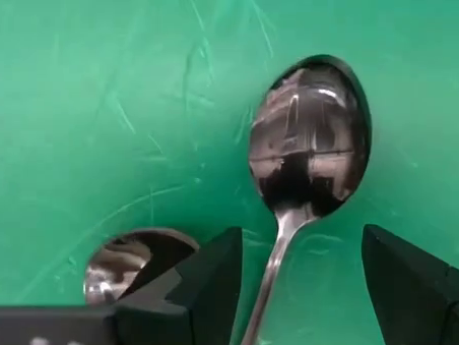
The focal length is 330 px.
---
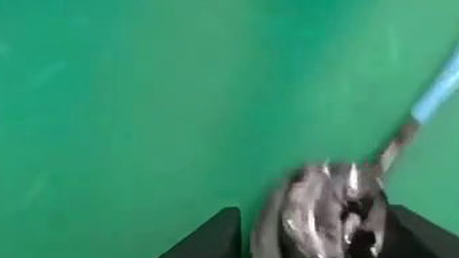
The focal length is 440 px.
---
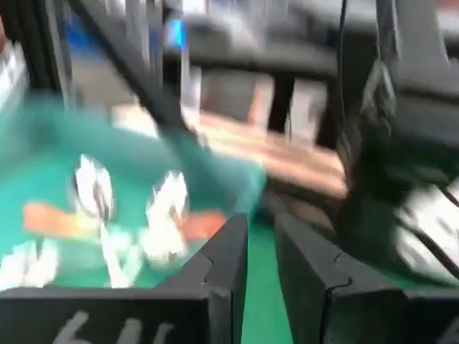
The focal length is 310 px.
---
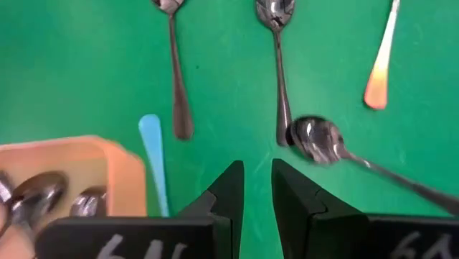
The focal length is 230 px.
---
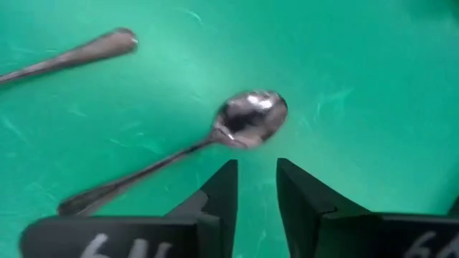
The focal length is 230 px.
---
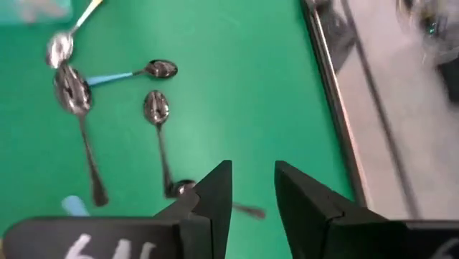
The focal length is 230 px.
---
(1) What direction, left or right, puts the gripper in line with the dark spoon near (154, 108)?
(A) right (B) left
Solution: B
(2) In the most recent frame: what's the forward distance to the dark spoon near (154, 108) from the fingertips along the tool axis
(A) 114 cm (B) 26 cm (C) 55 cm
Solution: B
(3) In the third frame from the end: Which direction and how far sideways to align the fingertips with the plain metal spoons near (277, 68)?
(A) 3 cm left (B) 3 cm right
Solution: B
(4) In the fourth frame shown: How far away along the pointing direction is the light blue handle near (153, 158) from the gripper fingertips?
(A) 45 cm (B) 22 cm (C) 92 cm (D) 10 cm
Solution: D
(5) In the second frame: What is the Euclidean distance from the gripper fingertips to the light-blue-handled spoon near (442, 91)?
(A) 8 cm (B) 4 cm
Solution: A
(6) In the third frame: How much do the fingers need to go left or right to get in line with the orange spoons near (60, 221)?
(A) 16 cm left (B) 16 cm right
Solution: A
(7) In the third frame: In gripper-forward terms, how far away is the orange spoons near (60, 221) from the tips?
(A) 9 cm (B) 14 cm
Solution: B
